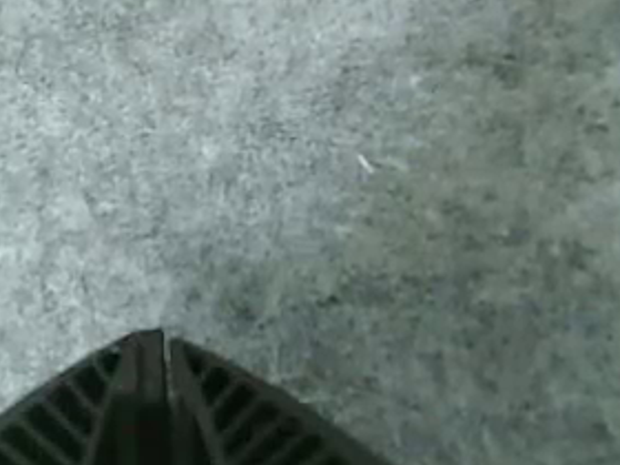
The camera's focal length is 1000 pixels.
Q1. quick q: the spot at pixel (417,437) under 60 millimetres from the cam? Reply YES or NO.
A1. NO.

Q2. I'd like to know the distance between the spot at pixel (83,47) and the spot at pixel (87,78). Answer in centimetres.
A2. 0.6 centimetres.

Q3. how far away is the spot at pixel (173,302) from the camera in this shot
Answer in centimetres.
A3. 16.0 centimetres.

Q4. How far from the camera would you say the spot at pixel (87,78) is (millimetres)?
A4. 170 millimetres.

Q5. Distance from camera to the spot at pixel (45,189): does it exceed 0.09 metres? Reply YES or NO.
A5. YES.

